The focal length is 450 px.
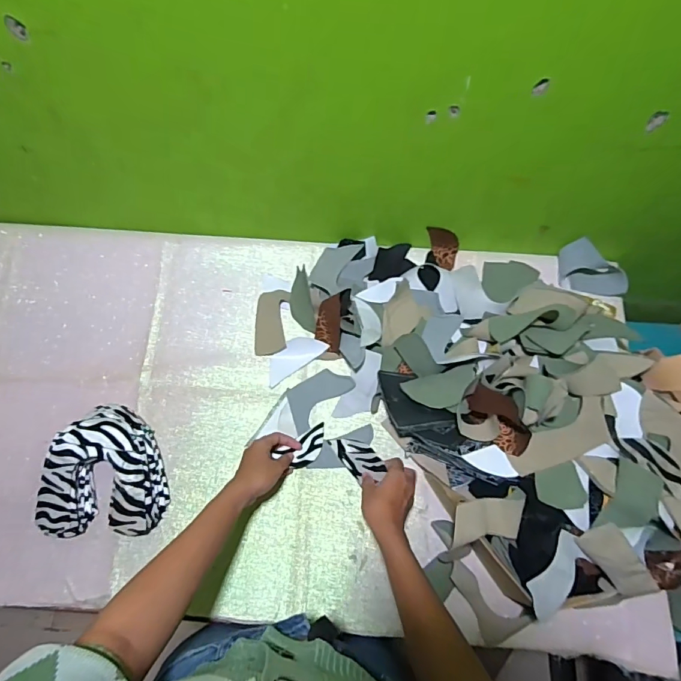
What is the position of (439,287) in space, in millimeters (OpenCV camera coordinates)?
(157, -81, 760)

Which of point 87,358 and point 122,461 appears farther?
point 87,358

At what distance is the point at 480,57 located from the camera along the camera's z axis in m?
0.516

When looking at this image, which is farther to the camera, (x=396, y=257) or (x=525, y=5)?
(x=396, y=257)

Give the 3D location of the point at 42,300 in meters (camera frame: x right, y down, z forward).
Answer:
(-0.508, -0.065, 0.729)

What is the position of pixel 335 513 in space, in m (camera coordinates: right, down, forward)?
(-0.011, 0.257, 0.635)

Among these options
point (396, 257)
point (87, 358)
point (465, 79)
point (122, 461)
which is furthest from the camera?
point (396, 257)

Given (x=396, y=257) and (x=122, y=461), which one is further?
(x=396, y=257)

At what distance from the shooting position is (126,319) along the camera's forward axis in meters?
0.725

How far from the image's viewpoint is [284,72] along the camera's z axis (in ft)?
1.755

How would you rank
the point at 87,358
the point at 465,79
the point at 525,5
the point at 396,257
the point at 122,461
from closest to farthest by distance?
the point at 525,5 → the point at 465,79 → the point at 122,461 → the point at 87,358 → the point at 396,257

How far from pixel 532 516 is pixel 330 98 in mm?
565

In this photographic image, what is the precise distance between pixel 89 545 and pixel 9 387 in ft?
0.959

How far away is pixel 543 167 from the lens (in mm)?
656

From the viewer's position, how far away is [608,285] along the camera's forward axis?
780 millimetres

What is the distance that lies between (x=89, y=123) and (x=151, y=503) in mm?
524

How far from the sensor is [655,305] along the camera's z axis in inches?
38.18

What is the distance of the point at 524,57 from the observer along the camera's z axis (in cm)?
51.4

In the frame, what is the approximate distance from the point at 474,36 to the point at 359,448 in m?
0.507

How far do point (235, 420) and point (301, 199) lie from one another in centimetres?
36.3

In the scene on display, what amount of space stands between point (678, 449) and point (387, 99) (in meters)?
0.567

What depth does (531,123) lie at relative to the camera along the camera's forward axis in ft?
1.913

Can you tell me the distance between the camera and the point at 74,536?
22.75 inches
